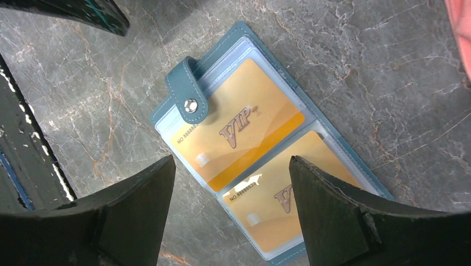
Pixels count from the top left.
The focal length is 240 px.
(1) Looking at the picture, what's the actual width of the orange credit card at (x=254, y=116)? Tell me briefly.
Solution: roughly 2.1 inches
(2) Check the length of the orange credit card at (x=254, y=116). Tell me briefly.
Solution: 3.4 inches or so.
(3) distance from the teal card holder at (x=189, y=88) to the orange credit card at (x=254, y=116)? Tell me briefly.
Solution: Approximately 1.8 inches.
